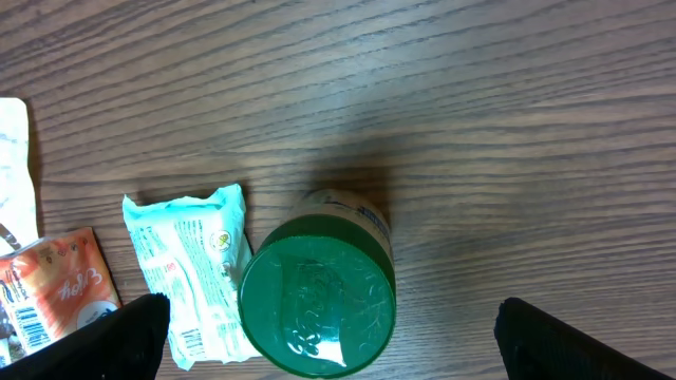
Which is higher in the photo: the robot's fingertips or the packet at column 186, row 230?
the packet at column 186, row 230
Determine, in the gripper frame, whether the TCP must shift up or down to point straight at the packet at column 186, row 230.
down
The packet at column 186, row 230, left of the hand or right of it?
left
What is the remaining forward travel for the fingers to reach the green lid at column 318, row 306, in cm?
3.0 centimetres
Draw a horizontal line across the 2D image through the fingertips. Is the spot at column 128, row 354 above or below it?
below
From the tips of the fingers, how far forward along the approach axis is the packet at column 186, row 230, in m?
0.098 metres
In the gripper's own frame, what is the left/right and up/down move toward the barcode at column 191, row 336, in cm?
9.6 centimetres to the left, 11.2 centimetres down
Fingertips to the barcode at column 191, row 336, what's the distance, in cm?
17.4 centimetres
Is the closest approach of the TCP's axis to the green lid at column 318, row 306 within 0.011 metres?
nope
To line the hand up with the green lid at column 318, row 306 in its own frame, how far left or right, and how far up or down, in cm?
0.6 centimetres to the left, 2.6 centimetres down
